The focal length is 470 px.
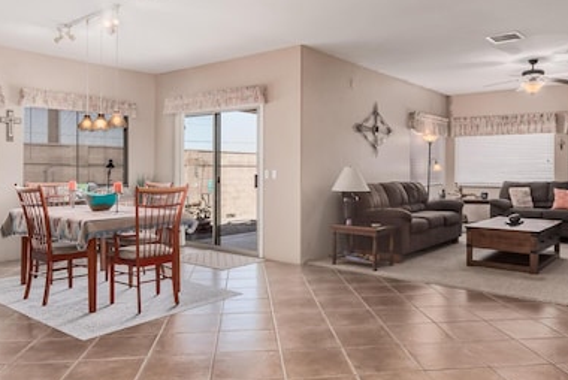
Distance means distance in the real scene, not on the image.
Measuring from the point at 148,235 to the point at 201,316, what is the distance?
0.94 meters

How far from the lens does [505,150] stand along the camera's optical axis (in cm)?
863

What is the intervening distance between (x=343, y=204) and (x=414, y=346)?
3291 millimetres

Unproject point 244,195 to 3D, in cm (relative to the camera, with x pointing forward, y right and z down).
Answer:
(689, -56, 7)

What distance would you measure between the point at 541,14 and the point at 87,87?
564 centimetres

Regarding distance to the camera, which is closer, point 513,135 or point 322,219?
point 322,219

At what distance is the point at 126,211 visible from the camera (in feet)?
13.9

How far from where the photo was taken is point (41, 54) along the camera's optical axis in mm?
6105

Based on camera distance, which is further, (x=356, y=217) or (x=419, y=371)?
(x=356, y=217)

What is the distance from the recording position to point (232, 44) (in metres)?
5.59

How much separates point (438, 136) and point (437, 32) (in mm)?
4008

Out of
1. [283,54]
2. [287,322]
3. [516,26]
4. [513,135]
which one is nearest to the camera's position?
[287,322]

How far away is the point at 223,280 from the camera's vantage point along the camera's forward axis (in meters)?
4.94

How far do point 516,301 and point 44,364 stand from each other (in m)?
3.62

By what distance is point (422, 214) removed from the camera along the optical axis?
21.0 feet

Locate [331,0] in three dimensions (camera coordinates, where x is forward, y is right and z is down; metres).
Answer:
(4.09, 0.42, -1.68)

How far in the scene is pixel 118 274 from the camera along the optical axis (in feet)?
16.6

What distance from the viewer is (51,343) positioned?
3.20 metres

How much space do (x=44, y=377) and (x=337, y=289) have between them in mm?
2581

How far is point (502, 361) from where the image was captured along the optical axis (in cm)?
280

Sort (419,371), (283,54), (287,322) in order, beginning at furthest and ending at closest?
1. (283,54)
2. (287,322)
3. (419,371)

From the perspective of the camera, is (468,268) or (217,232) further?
(217,232)

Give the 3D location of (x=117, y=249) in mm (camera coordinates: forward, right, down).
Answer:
(4049, -1389, 488)
